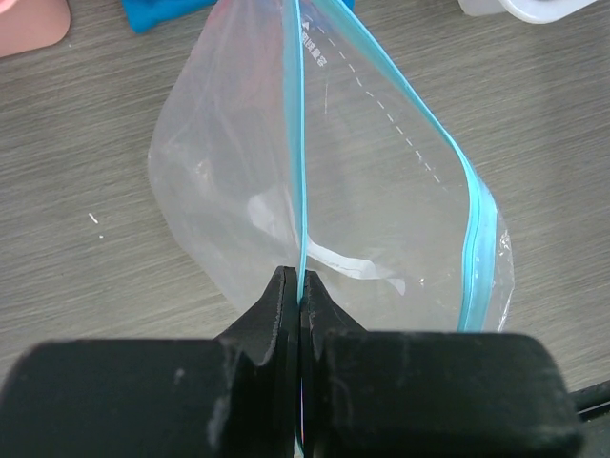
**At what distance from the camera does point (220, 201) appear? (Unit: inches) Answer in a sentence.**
The depth of point (220, 201) is 13 in.

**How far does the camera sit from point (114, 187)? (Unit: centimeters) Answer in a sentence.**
Point (114, 187) has a depth from the camera of 33 cm.

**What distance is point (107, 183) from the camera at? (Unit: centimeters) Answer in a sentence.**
The range from the camera to point (107, 183) is 33 cm.

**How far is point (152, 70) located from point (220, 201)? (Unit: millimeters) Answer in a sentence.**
The straight-line distance between point (152, 70) and point (220, 201) is 127 mm.

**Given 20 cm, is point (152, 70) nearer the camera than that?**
No.

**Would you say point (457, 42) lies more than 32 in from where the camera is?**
No.

